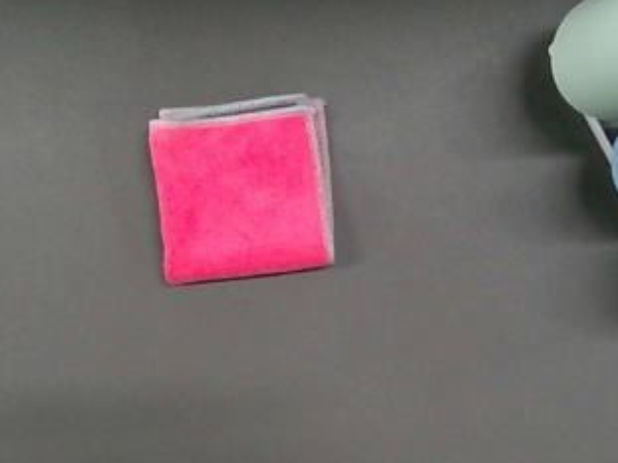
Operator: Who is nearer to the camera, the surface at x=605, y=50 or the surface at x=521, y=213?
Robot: surface at x=605, y=50
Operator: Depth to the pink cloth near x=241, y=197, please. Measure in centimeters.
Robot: 54.4
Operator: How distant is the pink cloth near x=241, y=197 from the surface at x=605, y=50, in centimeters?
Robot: 24.7
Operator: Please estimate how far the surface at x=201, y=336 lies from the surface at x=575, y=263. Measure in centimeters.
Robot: 27.8
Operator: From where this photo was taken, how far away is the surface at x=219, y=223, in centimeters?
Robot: 54.5
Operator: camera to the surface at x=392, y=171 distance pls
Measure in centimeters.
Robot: 55.9
